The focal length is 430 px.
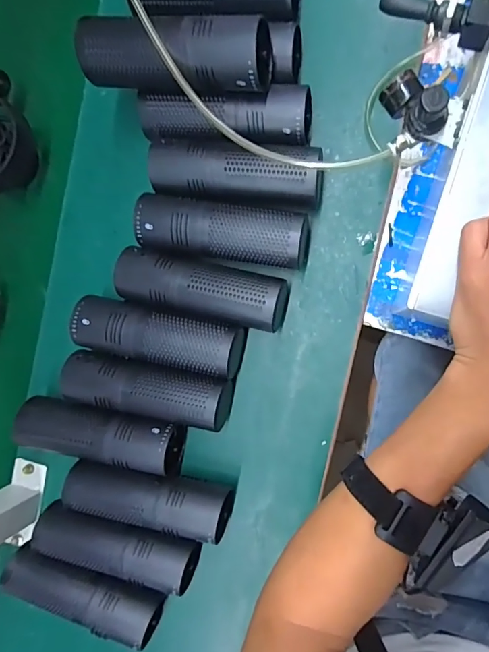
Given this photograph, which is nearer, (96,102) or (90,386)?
(90,386)

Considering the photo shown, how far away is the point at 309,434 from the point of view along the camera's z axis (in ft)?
1.472

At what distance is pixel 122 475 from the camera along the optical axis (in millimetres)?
451

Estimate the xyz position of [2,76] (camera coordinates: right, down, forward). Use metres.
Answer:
(-0.249, -0.261, 0.502)

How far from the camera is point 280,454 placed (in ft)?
1.514

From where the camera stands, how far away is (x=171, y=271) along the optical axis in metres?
0.430

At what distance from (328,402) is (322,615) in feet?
0.661

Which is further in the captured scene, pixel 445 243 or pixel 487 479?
pixel 487 479

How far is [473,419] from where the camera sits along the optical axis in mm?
250

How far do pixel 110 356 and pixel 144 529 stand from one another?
6.95 inches

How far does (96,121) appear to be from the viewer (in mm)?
504

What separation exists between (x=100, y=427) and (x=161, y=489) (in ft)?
0.283

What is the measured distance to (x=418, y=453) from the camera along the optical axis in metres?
0.265

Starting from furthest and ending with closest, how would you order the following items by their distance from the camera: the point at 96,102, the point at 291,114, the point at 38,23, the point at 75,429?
the point at 38,23, the point at 96,102, the point at 75,429, the point at 291,114

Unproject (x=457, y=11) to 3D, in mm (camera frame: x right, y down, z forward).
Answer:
(166, -242, 320)

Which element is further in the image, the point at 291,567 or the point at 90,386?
the point at 90,386

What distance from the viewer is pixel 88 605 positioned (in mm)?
456

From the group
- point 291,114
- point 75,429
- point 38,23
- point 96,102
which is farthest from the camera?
point 38,23

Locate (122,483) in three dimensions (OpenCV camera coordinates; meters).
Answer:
(-0.118, 0.159, 0.450)

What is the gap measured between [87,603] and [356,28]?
64.7cm

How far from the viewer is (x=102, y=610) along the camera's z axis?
452 mm

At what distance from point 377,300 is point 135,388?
260 millimetres

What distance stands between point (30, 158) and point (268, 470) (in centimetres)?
43.5
